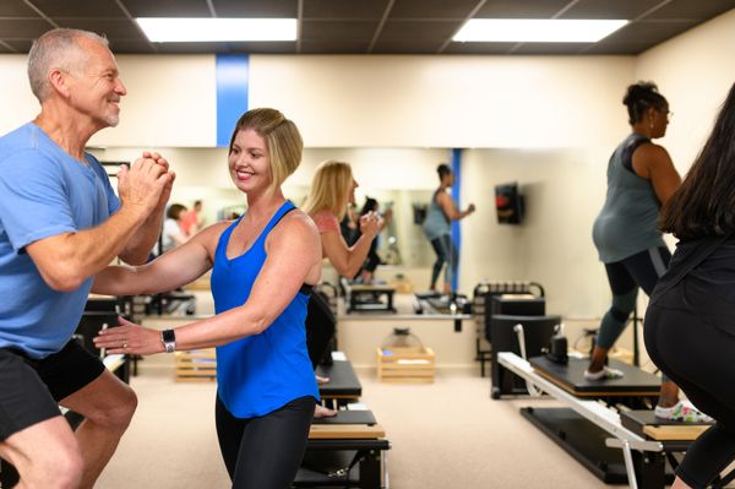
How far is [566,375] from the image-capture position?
4.52m

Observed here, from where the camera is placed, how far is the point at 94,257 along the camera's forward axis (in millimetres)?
1675

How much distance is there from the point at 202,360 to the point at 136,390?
58 centimetres

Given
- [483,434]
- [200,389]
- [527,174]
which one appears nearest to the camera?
[483,434]

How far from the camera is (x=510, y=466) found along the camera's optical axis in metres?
4.11

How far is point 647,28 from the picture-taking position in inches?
236

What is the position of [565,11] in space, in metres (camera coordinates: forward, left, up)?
(5.54, -1.42, 1.67)

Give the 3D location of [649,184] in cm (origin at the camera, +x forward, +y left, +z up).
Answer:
(369, -135, 29)

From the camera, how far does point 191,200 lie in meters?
7.35

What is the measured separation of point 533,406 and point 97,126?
4249mm

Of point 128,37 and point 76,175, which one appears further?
point 128,37

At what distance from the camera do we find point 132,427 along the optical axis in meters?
4.93

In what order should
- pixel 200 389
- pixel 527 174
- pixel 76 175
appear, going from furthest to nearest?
pixel 527 174 > pixel 200 389 > pixel 76 175

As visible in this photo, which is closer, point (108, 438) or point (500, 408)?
point (108, 438)

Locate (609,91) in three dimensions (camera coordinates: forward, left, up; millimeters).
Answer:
(6969, -2183, 1382)

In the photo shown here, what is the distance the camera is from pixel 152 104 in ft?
22.1

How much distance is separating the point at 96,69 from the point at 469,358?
5461 millimetres

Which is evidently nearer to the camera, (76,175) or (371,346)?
(76,175)

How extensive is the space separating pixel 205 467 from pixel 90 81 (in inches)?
107

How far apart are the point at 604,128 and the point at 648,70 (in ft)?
2.02

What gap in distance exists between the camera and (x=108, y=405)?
83.7 inches

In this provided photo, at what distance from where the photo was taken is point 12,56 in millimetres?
6688

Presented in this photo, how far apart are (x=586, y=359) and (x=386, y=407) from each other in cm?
142
